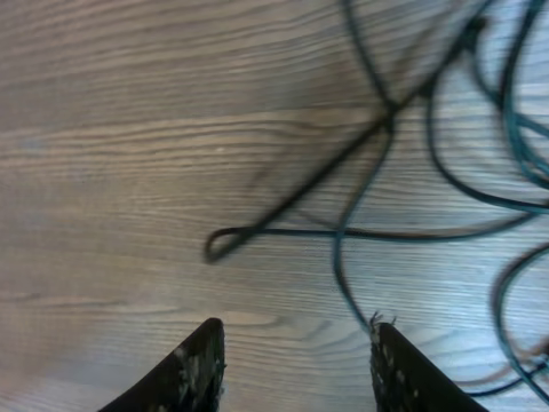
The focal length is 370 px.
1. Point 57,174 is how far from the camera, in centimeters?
33.0
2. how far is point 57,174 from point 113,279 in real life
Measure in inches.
4.1
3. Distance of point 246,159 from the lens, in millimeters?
262
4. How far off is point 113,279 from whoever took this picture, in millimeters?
355
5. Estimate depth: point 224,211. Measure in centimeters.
28.4
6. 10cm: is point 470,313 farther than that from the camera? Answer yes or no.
yes
